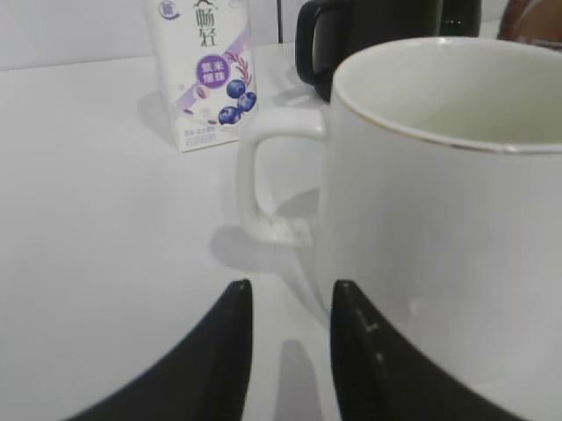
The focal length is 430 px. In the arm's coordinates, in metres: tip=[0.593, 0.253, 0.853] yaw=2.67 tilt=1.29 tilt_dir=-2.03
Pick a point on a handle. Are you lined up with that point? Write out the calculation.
Handle: pixel (277, 122)
Where the gripper would land, going straight down: (291, 388)
Offset right in the picture ≈ -0.003 m
Offset up in the picture ≈ 0.048 m
Picture right, in the arm's axes = (cos(yaw), sin(yaw)) = (cos(2.67), sin(2.67)) = (-0.891, 0.454)
Picture up, in the arm's axes = (-sin(yaw), cos(yaw)) = (-0.454, -0.891)
Move = offset right × picture right + offset up × picture up = -0.003 × (-0.891, 0.454) + 0.048 × (-0.454, -0.891) = (-0.019, -0.044) m
Goal = tip + move = (0.593, 0.253) + (-0.019, -0.044) = (0.574, 0.209) m
Distance to move = √((-0.019)² + (-0.044)²) = 0.048 m
Lined up (within 0.02 m)? 0.048 ≥ 0.02, so no
